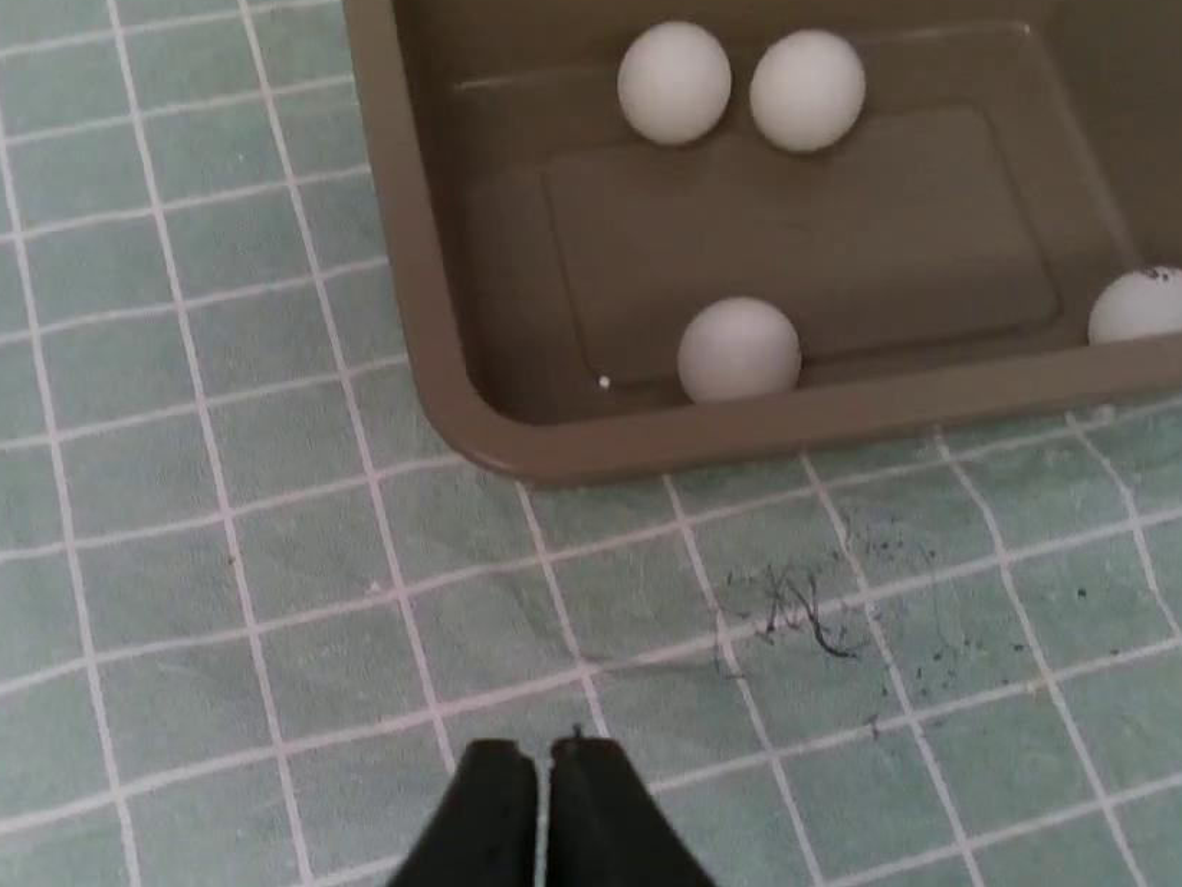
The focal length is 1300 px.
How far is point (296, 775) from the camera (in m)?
0.382
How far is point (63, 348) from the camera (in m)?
0.433
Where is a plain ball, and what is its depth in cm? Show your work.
Pixel: (675, 66)
Edge pixels: (619, 84), (731, 84)
Span in the image = 731 − 619 = 112 px
True span ≈ 3.9 cm
Distance from the camera = focal length × true span ÷ span in the image = 1300 × 3.9 ÷ 112 = 45.3 cm
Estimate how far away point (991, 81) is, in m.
0.501
